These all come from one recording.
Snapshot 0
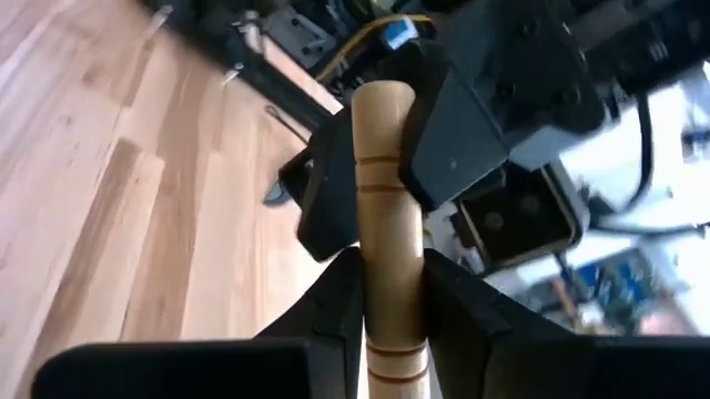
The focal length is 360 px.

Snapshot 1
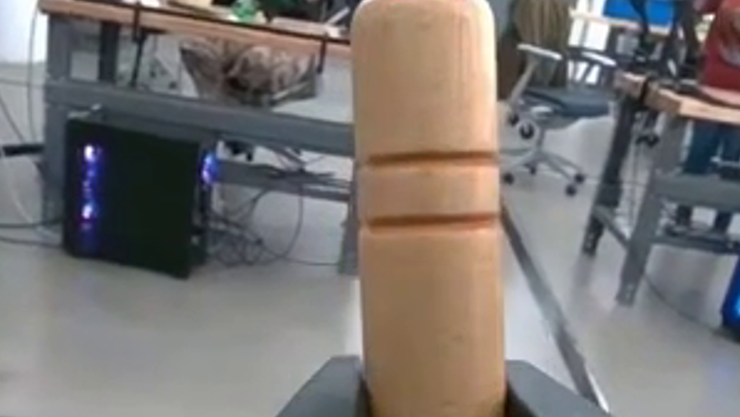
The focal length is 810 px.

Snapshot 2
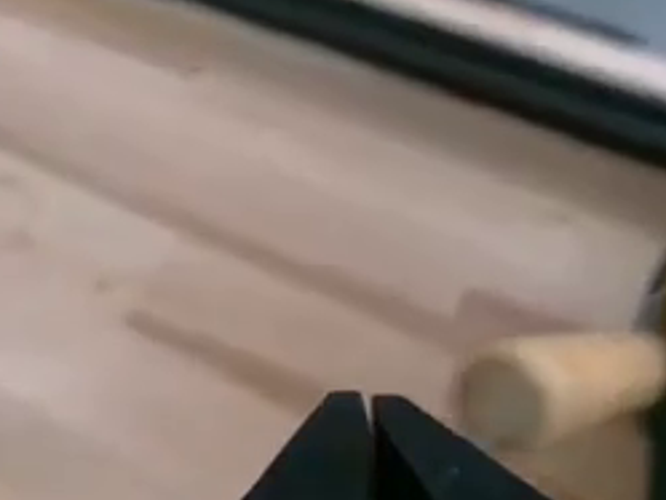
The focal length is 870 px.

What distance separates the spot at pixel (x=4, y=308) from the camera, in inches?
14.2 inches
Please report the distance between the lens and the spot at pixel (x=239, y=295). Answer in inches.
13.5 inches
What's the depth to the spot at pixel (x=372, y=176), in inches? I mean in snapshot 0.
3.6 inches
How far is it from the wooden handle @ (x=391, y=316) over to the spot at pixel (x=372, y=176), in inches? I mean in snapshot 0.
1.4 inches
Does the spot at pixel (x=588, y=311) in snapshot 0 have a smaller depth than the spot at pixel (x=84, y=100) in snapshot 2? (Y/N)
N
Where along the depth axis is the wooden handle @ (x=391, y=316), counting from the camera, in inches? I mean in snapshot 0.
3.6 inches
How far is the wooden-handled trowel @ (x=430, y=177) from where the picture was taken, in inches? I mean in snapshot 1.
3.6 inches
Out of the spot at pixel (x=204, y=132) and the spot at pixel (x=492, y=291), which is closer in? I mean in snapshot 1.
the spot at pixel (x=492, y=291)
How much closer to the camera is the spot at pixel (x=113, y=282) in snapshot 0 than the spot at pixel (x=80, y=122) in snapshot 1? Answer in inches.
97.3 inches
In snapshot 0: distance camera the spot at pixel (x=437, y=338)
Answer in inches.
3.3 inches
